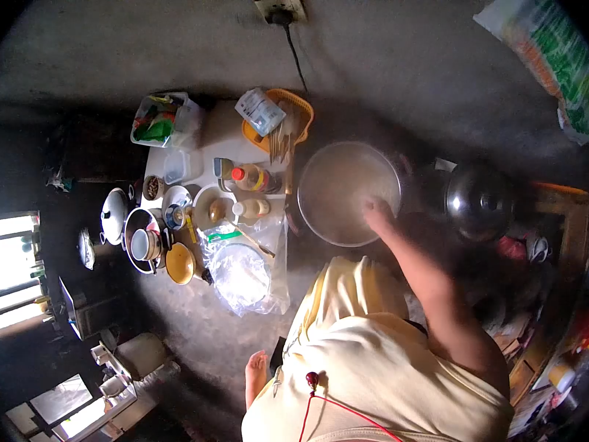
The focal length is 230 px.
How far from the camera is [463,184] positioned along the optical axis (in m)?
0.586

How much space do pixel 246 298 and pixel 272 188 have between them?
396mm

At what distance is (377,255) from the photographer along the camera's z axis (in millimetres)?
971

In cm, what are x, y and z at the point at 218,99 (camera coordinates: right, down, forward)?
(-29.9, -48.3, 76.9)

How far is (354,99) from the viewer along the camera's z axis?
0.652 m

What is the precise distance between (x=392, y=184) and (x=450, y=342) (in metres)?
0.600

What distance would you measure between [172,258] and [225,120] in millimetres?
632

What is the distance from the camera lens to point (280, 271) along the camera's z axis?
0.787m

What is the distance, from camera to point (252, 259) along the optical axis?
0.744 m

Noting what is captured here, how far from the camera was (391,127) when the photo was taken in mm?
669

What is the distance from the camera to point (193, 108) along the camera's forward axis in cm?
75.3

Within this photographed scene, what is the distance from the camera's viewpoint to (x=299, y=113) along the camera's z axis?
699mm

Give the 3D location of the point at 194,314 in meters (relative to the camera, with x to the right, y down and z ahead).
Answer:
(-0.857, 0.797, 1.672)

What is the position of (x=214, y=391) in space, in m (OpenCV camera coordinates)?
(-0.884, 1.874, 1.847)

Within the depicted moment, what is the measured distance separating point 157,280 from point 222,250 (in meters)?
1.416

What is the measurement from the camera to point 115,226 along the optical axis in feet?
3.444

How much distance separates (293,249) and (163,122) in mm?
1101
